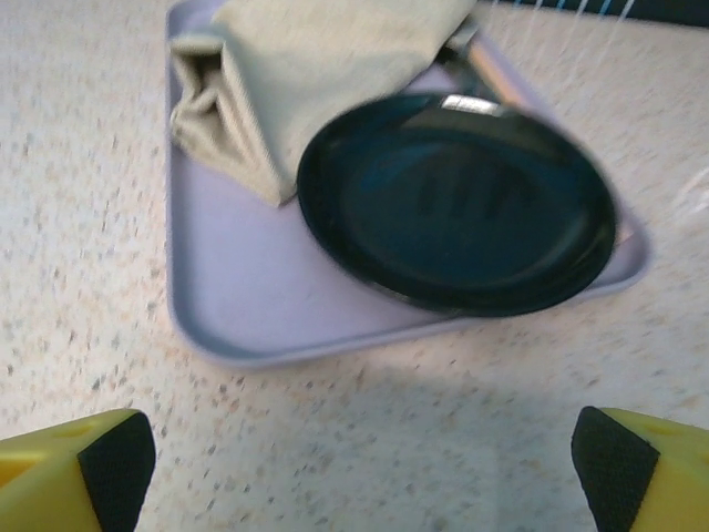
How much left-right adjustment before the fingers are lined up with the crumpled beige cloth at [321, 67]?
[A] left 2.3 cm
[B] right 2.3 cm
A
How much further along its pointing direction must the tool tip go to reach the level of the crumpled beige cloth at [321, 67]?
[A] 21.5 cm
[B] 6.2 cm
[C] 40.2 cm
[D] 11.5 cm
A
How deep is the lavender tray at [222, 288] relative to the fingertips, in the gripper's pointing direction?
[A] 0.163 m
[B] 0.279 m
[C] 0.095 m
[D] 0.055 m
C
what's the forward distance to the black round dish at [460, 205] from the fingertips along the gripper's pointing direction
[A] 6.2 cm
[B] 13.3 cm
B
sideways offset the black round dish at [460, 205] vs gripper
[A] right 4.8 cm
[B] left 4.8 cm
A
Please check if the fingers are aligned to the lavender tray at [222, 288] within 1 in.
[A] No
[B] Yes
A
